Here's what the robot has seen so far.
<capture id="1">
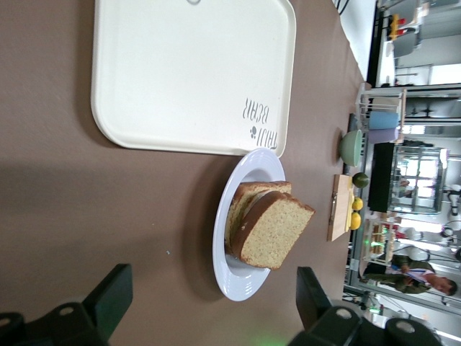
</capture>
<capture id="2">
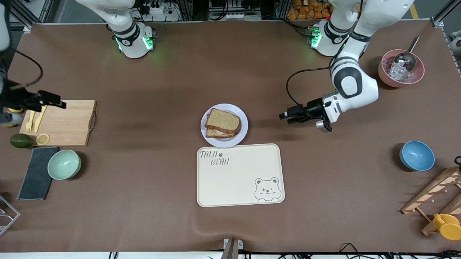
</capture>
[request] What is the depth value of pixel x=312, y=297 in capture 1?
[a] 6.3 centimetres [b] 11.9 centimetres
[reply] b
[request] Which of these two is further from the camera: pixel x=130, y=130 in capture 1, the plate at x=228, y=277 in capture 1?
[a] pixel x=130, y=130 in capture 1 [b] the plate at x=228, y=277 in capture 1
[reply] b
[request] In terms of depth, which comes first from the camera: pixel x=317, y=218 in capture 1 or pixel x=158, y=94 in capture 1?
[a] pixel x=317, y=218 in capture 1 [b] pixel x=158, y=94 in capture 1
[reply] b
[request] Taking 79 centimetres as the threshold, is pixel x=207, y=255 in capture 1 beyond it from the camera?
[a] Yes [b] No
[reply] b
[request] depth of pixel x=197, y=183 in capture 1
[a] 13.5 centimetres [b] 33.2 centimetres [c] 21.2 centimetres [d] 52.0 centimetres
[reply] b
